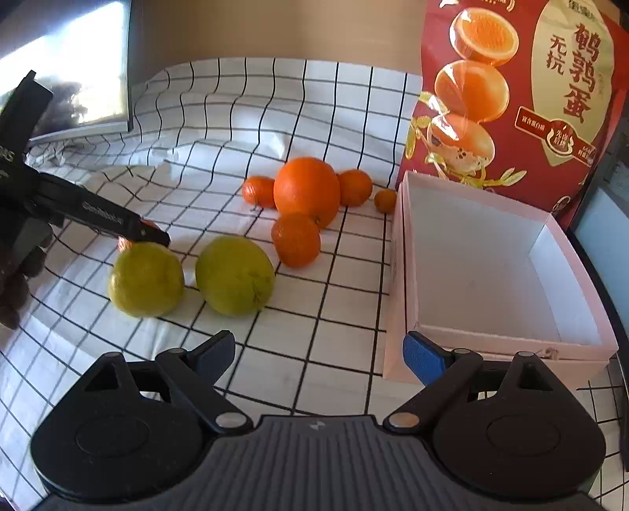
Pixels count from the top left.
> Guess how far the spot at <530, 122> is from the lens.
It's roughly 0.225m from the lens.
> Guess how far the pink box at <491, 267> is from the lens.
It's roughly 0.285m from the lens.
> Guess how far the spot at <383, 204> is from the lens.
It's roughly 0.338m from the lens.
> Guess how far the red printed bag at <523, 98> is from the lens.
It's roughly 0.214m from the lens.
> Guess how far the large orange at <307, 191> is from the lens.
It's roughly 0.272m from the lens.
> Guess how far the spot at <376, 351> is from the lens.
It's roughly 0.212m from the lens.
